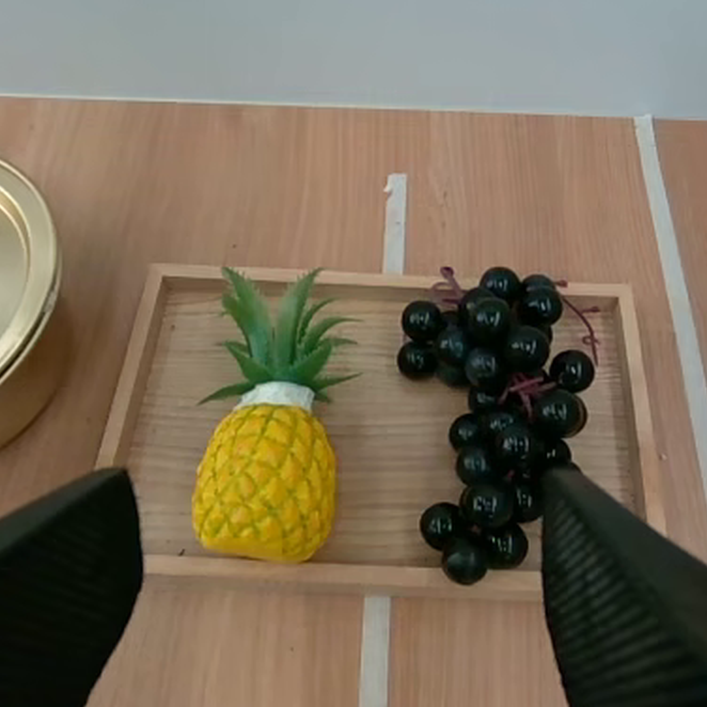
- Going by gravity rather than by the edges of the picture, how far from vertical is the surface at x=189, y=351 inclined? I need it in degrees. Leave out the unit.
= 89
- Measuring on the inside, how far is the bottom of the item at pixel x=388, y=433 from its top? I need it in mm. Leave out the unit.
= 16
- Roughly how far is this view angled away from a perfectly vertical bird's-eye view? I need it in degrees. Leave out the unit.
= 28
